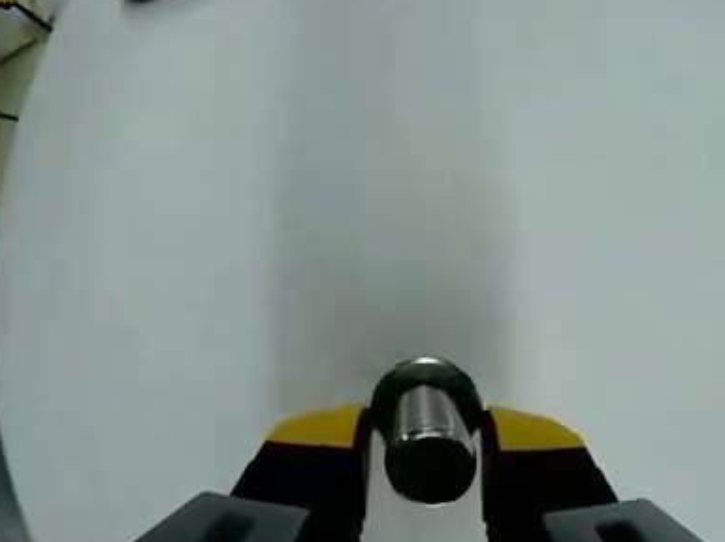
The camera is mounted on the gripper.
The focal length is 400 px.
So how far away from us is the point at (334,125) in this picture? Tell me briefly.
Answer:
15.4 centimeters from the camera.
Estimate the distance from the camera to the point at (290,358). Tell me briefly.
Answer:
14.4 centimeters or so.
Estimate the distance from the camera to the point at (475,189). Tell me briefly.
Answer:
Looks like 14.4 centimeters.
Checking: how far is the point at (247,174) from my camera right now? Tell me briefly.
Answer:
15.6 centimeters.
Judge whether the point at (675,460) lies more than 4.8 centimeters away from the camera.
Answer:
Yes
